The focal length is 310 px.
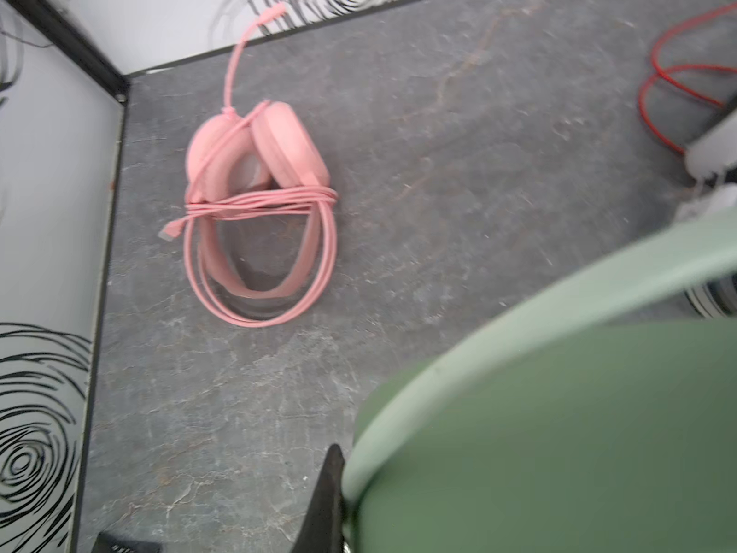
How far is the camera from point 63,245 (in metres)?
0.415

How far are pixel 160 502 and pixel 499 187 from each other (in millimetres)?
497

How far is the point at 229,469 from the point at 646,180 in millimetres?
528

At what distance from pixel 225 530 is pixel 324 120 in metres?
0.463

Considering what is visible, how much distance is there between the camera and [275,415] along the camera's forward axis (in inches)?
13.03

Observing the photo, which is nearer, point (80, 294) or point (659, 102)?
point (659, 102)

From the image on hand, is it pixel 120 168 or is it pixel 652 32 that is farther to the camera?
pixel 120 168

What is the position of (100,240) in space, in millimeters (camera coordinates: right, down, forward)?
(-421, -52, 467)

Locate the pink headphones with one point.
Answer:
[260,192]

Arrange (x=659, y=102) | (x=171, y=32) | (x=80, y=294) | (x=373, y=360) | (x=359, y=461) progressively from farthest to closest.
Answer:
(x=171, y=32) > (x=80, y=294) > (x=659, y=102) > (x=373, y=360) > (x=359, y=461)

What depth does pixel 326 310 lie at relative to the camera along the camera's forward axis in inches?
13.86

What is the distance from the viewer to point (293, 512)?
305 millimetres

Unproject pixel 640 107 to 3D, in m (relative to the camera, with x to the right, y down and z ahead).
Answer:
(0.302, -0.176, 0.360)

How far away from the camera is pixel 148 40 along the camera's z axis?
19.21 inches

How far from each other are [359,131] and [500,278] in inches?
9.64

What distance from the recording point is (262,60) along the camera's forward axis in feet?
1.512

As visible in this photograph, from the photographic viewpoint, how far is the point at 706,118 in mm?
348

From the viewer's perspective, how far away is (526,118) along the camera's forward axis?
14.83 inches
